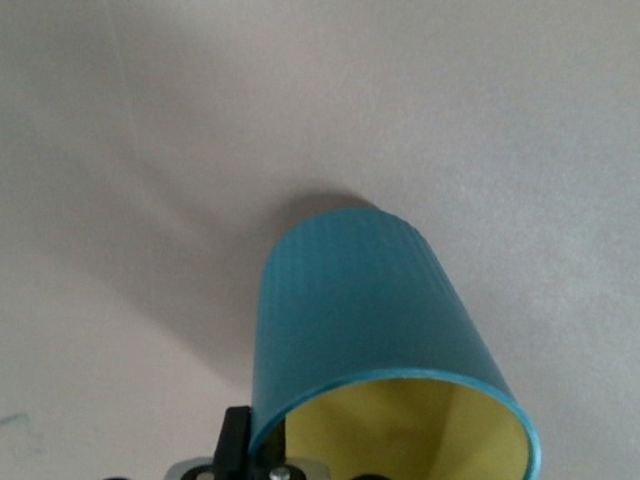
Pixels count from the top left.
The real-world distance between the cup at [364, 328] and point [196, 83] is approximately 136 millimetres.
The cup at [364, 328] appears at a camera distance of 133 millimetres.
Point [71, 4] sits 205 millimetres from the camera.
Point [535, 15] sits 214 millimetres from the camera.
Measured in 3D, the distance from point [381, 393] to point [465, 263] is 74 millimetres.
Looking through the camera, point [520, 474] is about 147 millimetres away.
Measured from the camera, the closer of point [465, 263] and point [432, 317] is point [432, 317].
